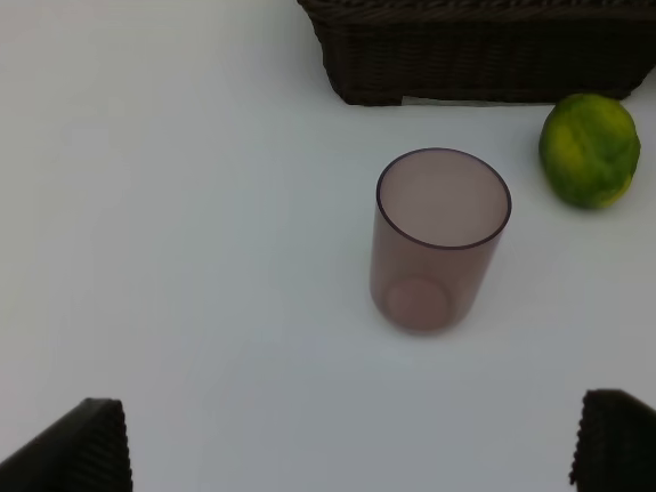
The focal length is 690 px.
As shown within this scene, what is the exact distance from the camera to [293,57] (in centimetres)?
56.7

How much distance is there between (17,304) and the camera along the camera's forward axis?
41.5 cm

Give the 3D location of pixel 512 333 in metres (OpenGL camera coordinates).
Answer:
(0.109, -0.052, -0.408)

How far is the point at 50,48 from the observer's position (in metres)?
0.566

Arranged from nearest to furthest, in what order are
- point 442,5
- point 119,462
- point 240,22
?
1. point 119,462
2. point 442,5
3. point 240,22

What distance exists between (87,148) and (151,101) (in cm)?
6.5

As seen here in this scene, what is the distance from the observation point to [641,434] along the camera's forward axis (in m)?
0.100

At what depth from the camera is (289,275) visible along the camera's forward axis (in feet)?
1.416

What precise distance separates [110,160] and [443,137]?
0.240 metres

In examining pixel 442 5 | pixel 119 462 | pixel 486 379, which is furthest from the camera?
pixel 442 5

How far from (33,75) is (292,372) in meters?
0.329

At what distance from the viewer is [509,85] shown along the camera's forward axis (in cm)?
50.7

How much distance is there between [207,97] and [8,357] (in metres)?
0.242

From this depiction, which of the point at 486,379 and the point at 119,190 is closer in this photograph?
the point at 486,379

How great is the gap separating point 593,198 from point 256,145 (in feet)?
0.766

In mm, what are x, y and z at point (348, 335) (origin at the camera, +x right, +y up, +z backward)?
(12, -52, -406)

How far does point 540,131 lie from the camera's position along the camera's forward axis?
0.514 m

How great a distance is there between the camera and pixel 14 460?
0.319ft

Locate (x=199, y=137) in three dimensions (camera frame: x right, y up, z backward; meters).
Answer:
(-0.094, 0.079, -0.506)

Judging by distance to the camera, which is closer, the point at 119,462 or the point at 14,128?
the point at 119,462

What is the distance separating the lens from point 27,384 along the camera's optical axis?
383mm

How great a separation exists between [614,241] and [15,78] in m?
0.455

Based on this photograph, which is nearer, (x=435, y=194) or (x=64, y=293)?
(x=435, y=194)
